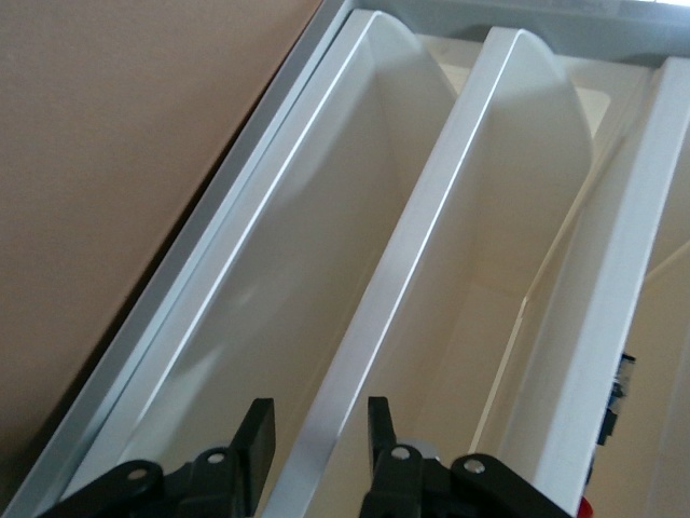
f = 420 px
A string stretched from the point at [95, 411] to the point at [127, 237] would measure 60 millimeters.
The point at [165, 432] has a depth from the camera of 170 millimeters.
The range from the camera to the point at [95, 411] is 140 millimeters.
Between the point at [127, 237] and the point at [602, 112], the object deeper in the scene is the point at [602, 112].
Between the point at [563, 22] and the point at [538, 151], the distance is 72 millimeters.
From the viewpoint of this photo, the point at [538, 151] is 226 millimeters away.
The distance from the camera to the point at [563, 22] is 165 millimeters.
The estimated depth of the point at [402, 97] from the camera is 234 millimeters.
